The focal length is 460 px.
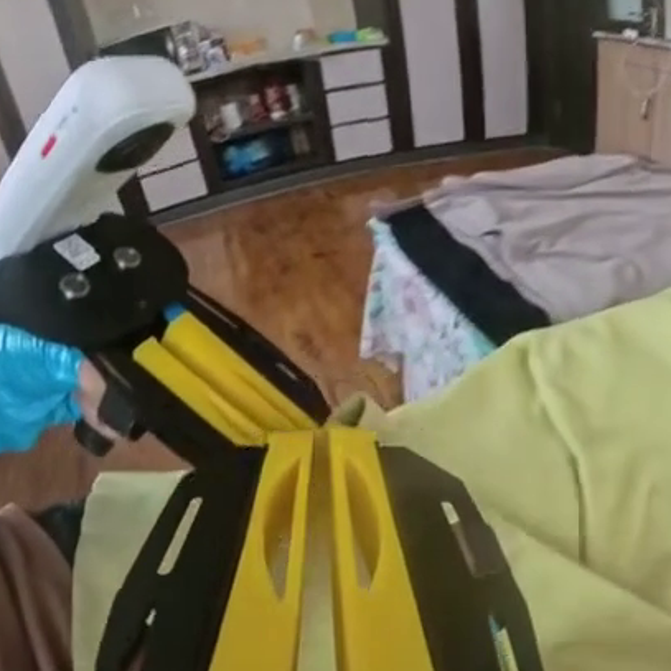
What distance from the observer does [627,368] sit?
0.40 m

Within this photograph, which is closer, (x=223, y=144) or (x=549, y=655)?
(x=549, y=655)

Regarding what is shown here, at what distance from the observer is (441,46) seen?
8.704ft

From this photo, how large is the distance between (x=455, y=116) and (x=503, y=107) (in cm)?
37.3

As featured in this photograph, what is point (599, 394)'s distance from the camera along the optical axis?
387mm

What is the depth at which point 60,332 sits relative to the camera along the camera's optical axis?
0.14 metres

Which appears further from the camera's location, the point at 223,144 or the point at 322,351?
the point at 223,144

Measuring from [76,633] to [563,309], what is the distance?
21.81 inches

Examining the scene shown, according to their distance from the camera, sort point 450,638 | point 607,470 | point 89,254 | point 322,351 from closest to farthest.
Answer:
point 450,638
point 89,254
point 607,470
point 322,351

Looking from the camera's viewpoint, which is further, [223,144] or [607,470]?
[223,144]

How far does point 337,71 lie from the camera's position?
8.629ft

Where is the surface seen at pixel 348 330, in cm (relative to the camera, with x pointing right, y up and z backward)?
(4.5, 1.9, -162.1)

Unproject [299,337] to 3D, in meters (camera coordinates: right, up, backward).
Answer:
(-0.129, -0.003, -1.640)

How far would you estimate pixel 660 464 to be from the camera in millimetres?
336

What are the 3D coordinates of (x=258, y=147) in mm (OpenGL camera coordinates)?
(-480, 1214, -2866)

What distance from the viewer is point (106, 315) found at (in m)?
0.15

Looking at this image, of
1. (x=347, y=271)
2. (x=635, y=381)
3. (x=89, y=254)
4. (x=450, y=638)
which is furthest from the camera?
(x=347, y=271)

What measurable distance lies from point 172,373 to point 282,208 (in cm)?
266.7

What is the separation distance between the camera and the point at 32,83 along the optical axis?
80.75 inches

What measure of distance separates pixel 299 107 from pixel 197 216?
0.95 meters

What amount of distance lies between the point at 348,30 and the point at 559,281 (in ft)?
9.61

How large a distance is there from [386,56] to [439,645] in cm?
313.9

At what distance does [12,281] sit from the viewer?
5.77 inches
